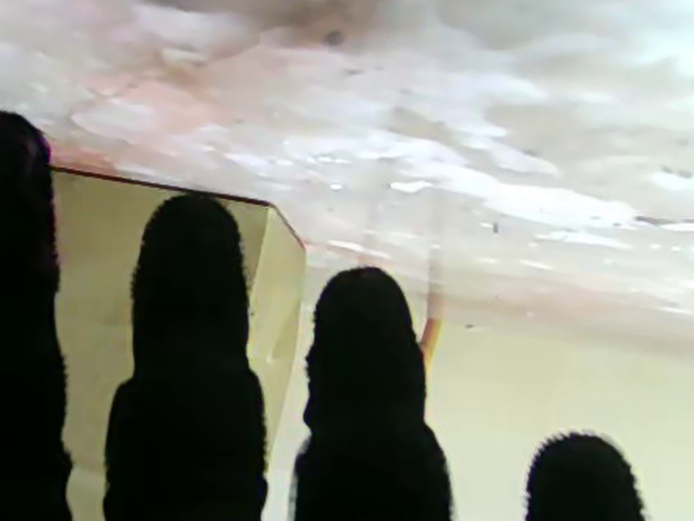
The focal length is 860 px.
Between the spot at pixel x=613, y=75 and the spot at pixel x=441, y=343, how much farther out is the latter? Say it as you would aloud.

fifty-seven centimetres

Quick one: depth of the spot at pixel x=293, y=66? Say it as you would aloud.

seventeen centimetres

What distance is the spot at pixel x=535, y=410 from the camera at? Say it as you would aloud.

seventy centimetres

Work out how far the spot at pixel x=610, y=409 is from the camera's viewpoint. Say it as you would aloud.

sixty-nine centimetres

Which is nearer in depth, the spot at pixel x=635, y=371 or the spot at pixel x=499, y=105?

the spot at pixel x=499, y=105

